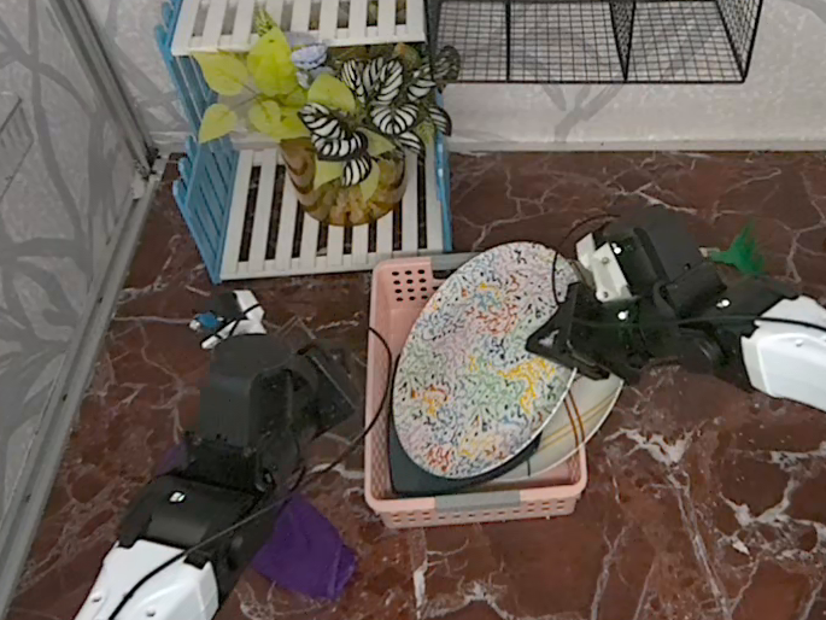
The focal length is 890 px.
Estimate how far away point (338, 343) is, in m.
0.791
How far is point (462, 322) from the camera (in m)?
0.958
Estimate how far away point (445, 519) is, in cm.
88.0
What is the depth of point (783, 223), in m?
1.152
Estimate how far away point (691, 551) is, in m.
0.882
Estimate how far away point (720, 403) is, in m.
0.987
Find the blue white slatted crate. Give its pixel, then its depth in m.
(238, 216), 1.138 m
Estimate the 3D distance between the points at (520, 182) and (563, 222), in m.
0.086
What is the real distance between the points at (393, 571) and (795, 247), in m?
0.620
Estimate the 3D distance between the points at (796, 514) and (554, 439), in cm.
26.4
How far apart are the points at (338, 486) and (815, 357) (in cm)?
54.4
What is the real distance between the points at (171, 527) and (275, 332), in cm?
49.0
